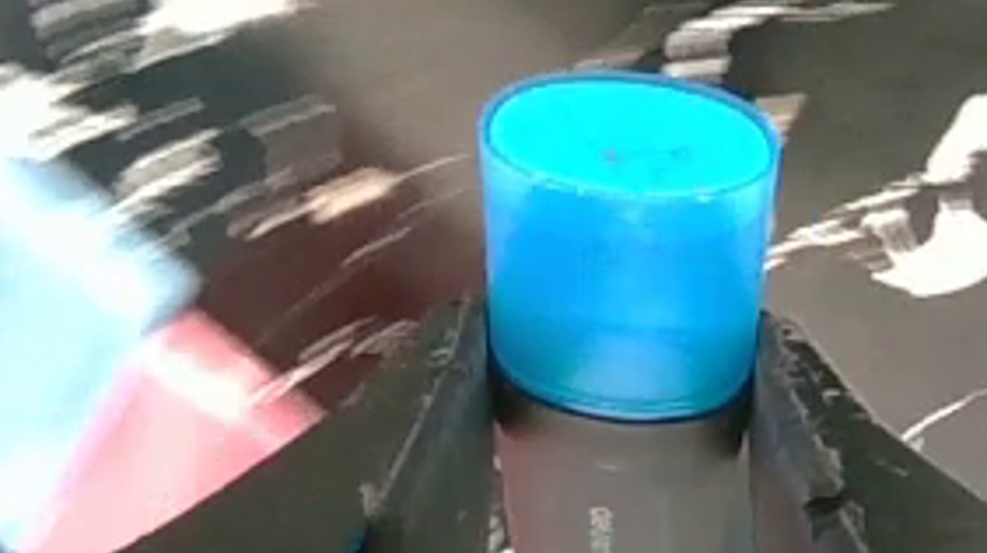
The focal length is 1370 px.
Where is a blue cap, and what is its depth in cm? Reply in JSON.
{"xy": [624, 183], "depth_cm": 11.9}
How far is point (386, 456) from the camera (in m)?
0.10
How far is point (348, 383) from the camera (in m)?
0.23
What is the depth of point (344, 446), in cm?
10.3
